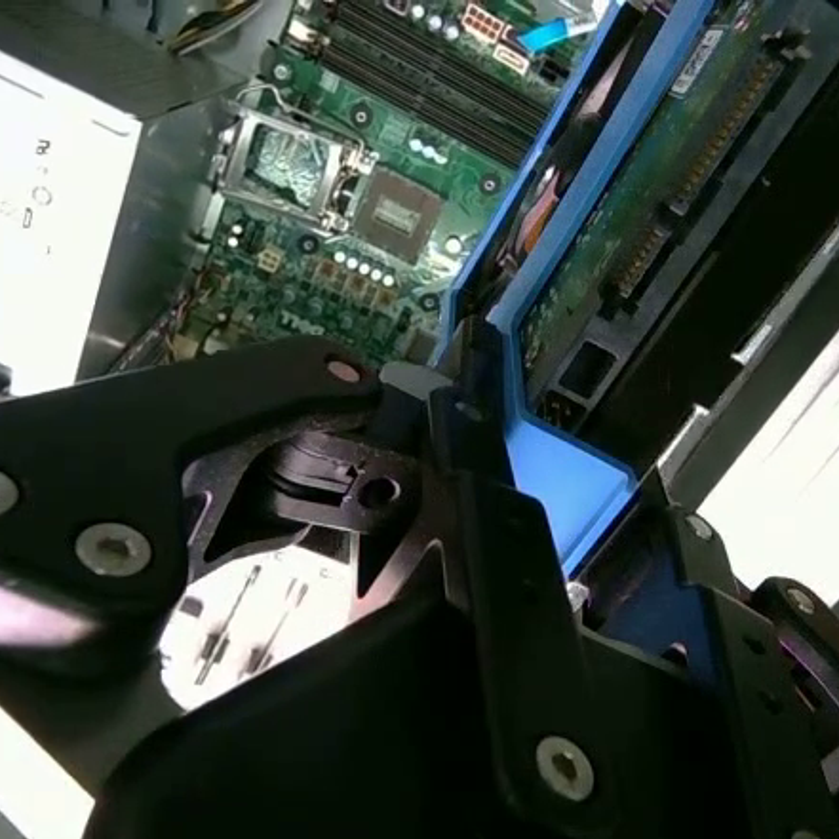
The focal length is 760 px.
For the processor chip at pixel x=400, y=210, is its width over 3 inches? Answer: no
the depth at the processor chip at pixel x=400, y=210 (inches)? Reply in plain English. Answer: Approximately 16.1 inches.
